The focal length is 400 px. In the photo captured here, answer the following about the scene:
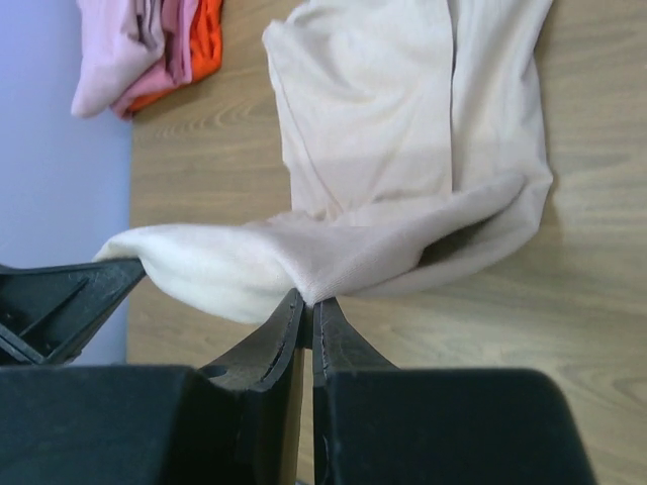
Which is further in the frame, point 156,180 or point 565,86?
point 156,180

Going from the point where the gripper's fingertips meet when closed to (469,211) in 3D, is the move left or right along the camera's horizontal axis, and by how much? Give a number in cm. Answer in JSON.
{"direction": "right", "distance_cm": 9.6}

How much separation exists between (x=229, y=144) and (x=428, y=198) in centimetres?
27.4

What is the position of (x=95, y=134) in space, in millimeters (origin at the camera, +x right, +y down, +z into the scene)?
(-392, -189, 675)

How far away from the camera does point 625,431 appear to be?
231 mm

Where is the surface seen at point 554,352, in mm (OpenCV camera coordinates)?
(148, 69, 255)

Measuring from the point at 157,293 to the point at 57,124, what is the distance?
318 mm

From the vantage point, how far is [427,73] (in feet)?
1.019

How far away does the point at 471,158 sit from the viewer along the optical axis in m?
0.290

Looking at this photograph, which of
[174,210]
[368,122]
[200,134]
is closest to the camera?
[368,122]

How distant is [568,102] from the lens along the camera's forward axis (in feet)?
0.816

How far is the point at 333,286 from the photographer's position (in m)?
0.137

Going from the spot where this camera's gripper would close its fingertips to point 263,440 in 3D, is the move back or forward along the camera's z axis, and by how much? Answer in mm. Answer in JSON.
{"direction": "back", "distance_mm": 95}

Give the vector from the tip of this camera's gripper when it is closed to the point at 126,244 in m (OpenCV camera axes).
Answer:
(-0.120, -0.020, 0.101)

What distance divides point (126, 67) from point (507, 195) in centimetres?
43.5

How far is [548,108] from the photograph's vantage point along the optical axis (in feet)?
0.841

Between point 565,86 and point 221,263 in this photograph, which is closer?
point 221,263

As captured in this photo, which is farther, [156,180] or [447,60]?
[156,180]

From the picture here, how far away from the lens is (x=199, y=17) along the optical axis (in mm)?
481

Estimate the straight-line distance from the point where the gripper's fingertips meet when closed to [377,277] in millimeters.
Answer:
34

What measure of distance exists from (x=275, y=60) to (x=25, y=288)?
0.308 meters

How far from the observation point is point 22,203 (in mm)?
610

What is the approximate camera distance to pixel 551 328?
25.6 centimetres

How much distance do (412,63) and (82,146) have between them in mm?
587

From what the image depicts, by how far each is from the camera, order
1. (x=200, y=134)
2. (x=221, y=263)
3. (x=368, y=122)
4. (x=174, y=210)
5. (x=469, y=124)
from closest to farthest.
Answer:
(x=221, y=263) < (x=469, y=124) < (x=368, y=122) < (x=200, y=134) < (x=174, y=210)

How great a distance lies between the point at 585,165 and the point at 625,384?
13.2cm

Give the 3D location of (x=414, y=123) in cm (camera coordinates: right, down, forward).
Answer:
(7.2, -9.7, 31.9)
